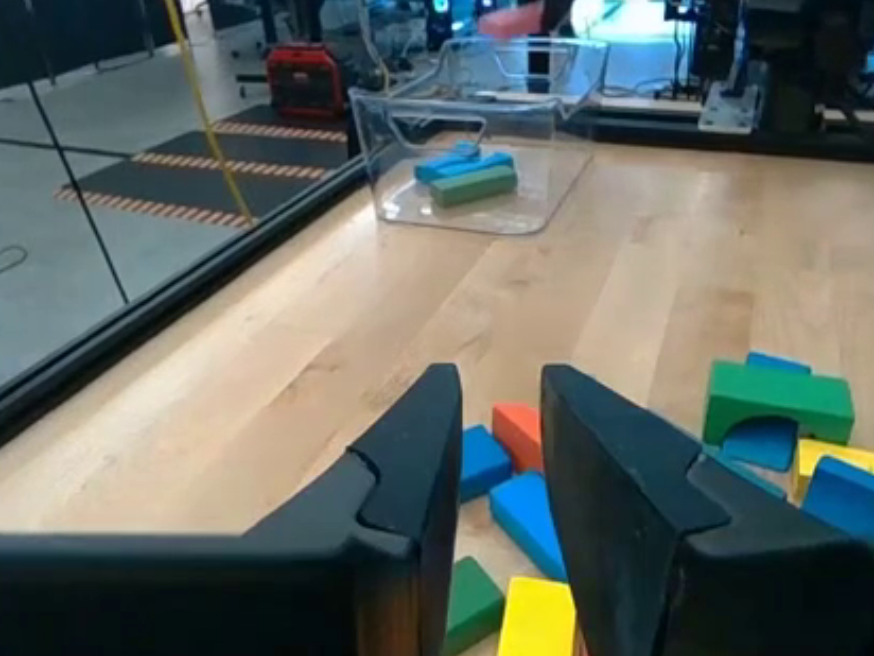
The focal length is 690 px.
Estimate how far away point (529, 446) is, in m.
0.301
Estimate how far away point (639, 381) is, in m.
0.371
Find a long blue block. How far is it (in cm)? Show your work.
Position in the image: (484, 463)
Opposite edges: (485, 429), (485, 491)
Span in the image = 491 - 429 = 62 px
True span: about 2.8 cm
Depth = focal length * true span / span in the image = 690 * 2.8 / 62 = 31.2 cm
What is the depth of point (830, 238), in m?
0.501
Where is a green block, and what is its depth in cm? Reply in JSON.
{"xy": [754, 393], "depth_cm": 31.1}
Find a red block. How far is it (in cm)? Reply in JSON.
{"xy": [514, 415], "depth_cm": 31.0}
